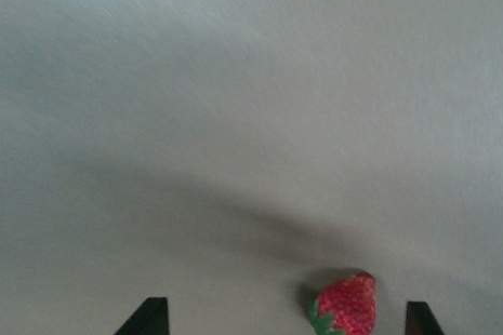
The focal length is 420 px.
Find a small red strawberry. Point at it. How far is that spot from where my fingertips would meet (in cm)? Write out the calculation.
Where the fingertips would meet: pixel (287, 326), depth: about 16.4 cm
Small red strawberry: pixel (343, 311), depth: about 18.7 cm
Forward = object depth - fingertip depth = 18.7 - 16.4 = 2.3 cm
Right of the fingertips: about 2.4 cm
Down from the fingertips: about 0.2 cm
Distance = sqrt(forward^2 + right^2 + down^2) = sqrt(2.3^2 + 2.4^2 + 0.2^2) = 3.3 cm
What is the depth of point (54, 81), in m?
0.199
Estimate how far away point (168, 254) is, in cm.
21.0
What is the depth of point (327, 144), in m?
0.196
